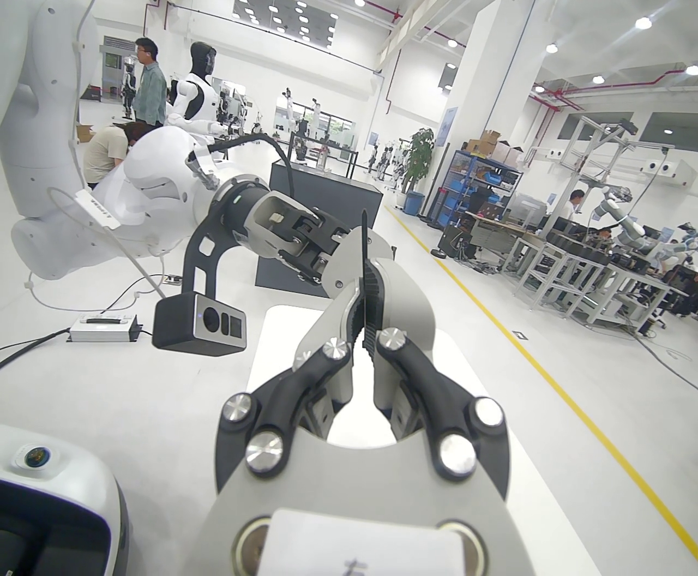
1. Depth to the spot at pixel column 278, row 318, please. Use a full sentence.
The distance between the camera and the spot at pixel column 278, row 318 comes out to 2.3 feet.
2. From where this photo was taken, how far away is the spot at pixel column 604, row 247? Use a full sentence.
The scene depth at the spot at pixel column 604, row 247 is 9.8 feet.
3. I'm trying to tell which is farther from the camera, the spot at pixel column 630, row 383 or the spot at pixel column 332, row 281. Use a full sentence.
Between the spot at pixel column 630, row 383 and the spot at pixel column 332, row 281, the more distant from the lens is the spot at pixel column 630, row 383.
